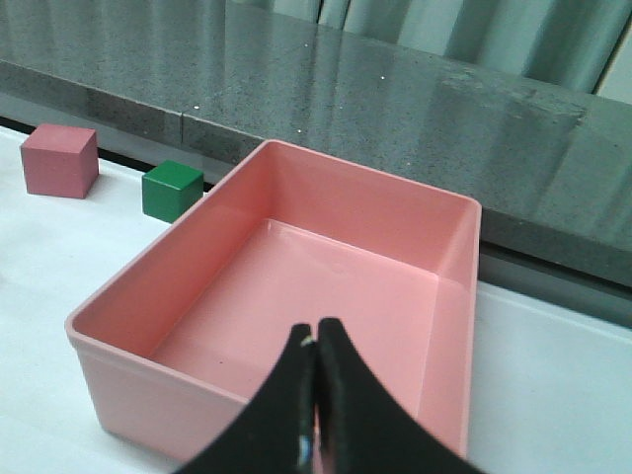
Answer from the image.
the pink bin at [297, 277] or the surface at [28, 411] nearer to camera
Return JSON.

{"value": "surface at [28, 411]"}

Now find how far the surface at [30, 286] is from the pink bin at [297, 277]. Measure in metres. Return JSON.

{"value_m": 0.245}

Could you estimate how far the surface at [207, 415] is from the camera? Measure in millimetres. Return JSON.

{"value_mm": 278}

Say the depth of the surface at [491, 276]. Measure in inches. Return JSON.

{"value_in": 21.9}

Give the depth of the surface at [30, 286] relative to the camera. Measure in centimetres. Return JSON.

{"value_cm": 43.9}

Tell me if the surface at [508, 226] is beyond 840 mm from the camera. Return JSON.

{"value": false}

